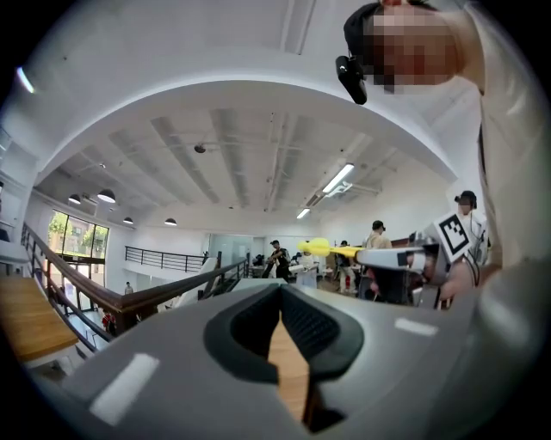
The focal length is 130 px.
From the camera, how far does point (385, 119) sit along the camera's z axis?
0.71 meters

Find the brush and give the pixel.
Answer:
(321,248)

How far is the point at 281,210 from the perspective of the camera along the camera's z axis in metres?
6.23

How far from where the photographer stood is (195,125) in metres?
2.05

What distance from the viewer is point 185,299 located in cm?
265.7

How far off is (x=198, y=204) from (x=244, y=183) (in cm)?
320.9

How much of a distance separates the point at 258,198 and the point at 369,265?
525.2cm

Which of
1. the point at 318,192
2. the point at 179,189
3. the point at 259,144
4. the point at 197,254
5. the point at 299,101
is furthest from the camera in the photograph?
the point at 197,254

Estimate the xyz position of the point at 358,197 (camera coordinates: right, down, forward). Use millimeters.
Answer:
(2634, -744, 3948)

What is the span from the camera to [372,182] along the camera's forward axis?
3.22 meters

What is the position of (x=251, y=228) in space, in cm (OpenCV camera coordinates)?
(-129.7, 41.0, 593.1)

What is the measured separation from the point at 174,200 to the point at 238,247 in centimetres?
370.2

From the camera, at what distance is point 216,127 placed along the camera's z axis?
2.11 m

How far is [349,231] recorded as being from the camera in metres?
4.23

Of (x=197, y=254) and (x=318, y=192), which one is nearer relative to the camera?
(x=318, y=192)

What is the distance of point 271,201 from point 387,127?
4.41 metres

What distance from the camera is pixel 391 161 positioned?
2.40 meters

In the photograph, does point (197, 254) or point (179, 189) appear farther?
point (197, 254)
